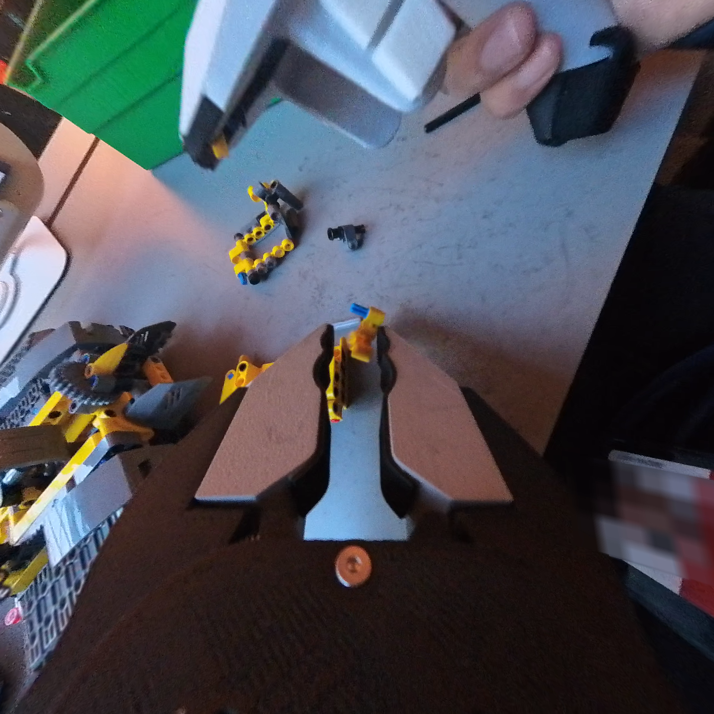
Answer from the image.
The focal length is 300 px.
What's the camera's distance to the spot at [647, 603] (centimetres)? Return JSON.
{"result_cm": 13}
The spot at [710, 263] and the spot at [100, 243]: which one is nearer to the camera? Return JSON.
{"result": "spot at [710, 263]"}
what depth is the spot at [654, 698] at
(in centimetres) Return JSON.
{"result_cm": 4}
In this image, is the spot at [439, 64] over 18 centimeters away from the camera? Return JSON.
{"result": false}
